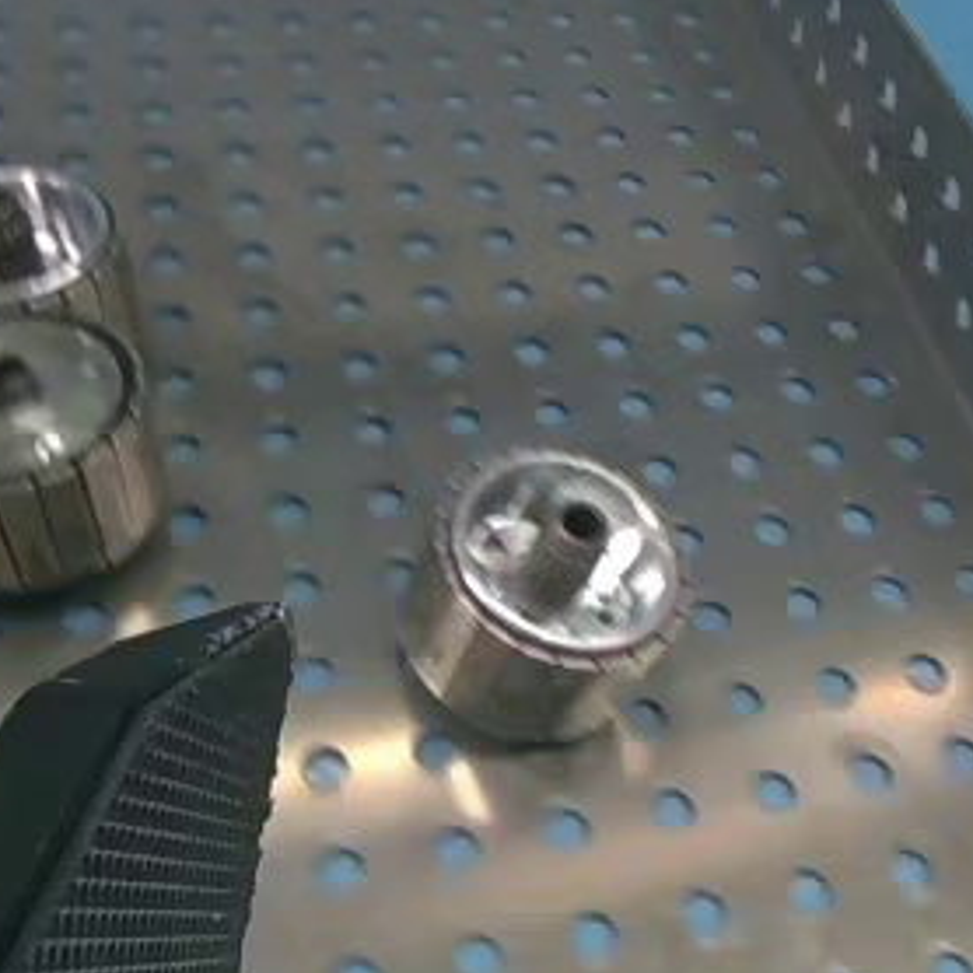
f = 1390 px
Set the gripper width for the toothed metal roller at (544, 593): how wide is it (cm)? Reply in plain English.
My estimate is 4.2 centimeters.
